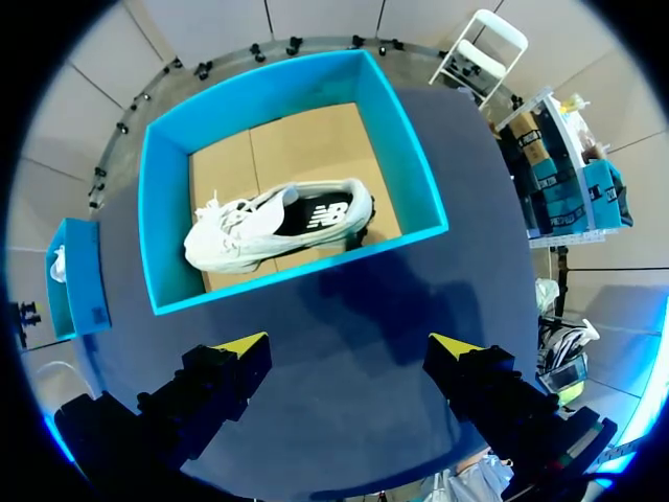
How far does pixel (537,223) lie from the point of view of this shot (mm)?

970mm

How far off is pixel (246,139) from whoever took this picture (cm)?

33.6cm

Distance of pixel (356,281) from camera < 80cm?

yep

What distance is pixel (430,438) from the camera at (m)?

0.353m

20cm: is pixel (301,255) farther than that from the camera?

yep

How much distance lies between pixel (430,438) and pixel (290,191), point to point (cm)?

56.6cm

